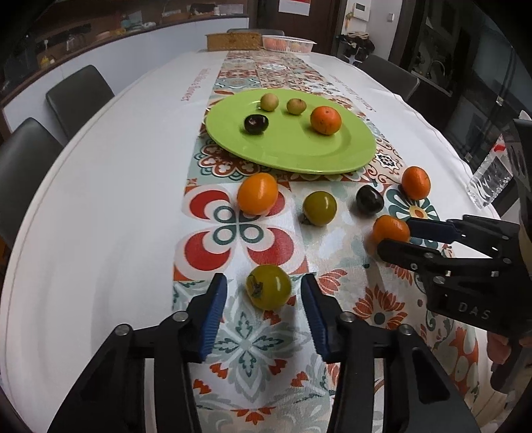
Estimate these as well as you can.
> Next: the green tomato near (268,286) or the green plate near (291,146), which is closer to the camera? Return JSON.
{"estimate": "green tomato"}
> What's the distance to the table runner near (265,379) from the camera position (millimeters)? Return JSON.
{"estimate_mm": 101}
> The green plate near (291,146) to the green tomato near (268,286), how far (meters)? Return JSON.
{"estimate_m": 0.163}
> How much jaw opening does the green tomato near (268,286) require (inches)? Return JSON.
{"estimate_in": 1.1}
